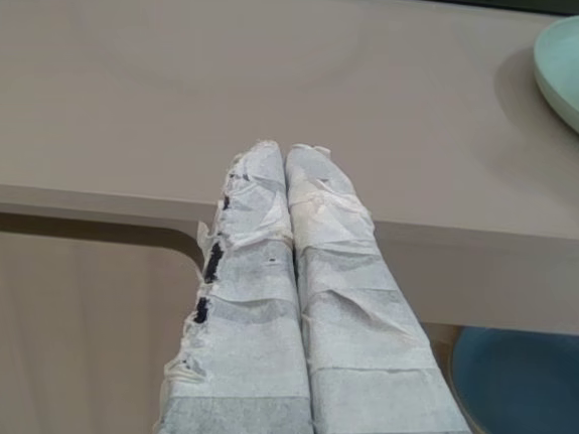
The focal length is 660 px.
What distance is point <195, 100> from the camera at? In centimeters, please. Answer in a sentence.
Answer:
From the viewpoint of this photo, point <195, 100> is 41.9 cm away.
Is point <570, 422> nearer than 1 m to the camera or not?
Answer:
yep
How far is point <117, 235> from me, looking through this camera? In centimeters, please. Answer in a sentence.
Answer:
Point <117, 235> sits 36.4 cm from the camera.
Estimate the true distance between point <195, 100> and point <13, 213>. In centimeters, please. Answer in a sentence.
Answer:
distance from point <195, 100> to point <13, 213> is roughly 13.4 cm
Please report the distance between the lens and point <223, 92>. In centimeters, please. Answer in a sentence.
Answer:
In camera coordinates, point <223, 92> has a depth of 42.8 cm.
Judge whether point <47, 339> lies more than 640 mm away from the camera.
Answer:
nope
